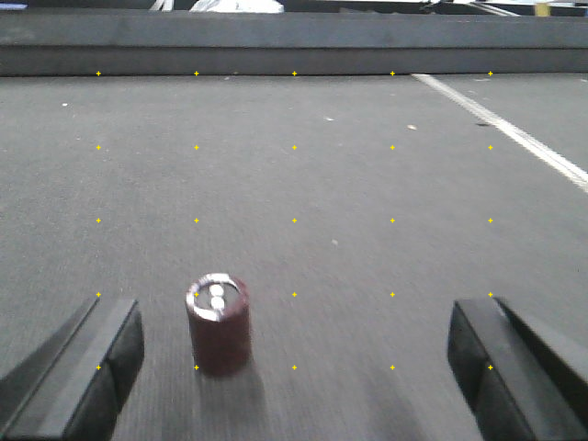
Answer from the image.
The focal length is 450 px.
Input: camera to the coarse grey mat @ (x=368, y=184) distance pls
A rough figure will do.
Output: Roughly 42 cm
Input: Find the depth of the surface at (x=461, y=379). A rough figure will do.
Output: Roughly 11 cm
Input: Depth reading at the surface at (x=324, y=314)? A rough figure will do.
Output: Roughly 27 cm
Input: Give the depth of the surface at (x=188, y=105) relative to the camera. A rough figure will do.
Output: Roughly 54 cm
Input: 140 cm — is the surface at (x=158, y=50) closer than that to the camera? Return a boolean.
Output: True
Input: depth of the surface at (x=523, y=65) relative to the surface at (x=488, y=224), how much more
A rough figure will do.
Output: Roughly 40 cm
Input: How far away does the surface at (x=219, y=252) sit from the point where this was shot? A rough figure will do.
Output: Roughly 32 cm
